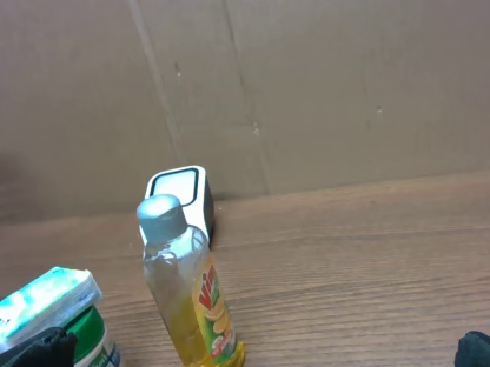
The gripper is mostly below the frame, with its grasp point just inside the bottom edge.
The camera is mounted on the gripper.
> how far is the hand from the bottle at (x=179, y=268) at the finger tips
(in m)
Looks like 0.179 m.
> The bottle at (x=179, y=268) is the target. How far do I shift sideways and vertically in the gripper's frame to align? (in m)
Go 0.066 m to the left and 0.074 m down.
